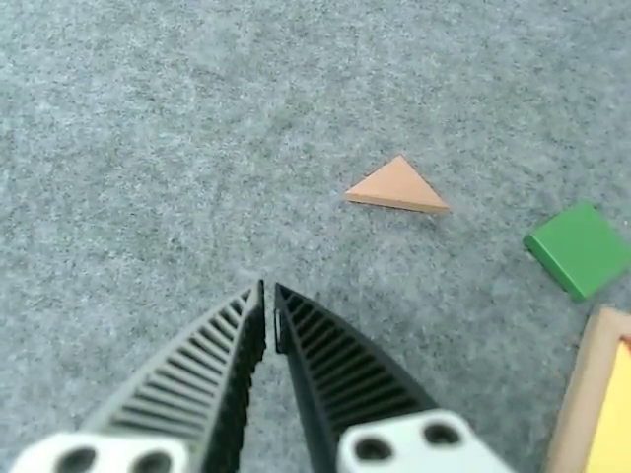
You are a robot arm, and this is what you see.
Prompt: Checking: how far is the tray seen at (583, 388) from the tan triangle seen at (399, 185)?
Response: roughly 4.1 inches

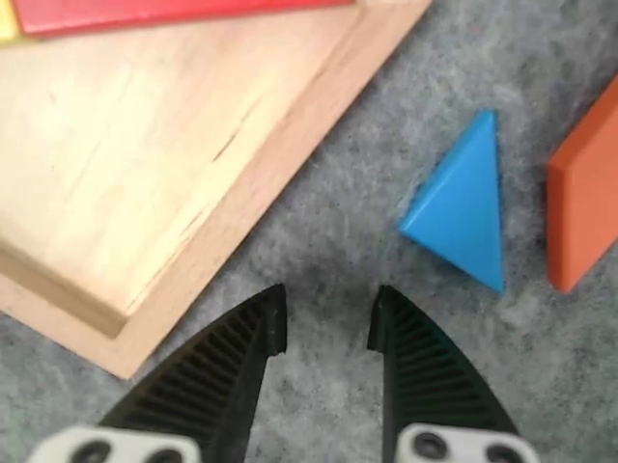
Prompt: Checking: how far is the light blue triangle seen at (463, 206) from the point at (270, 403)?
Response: roughly 3.2 inches

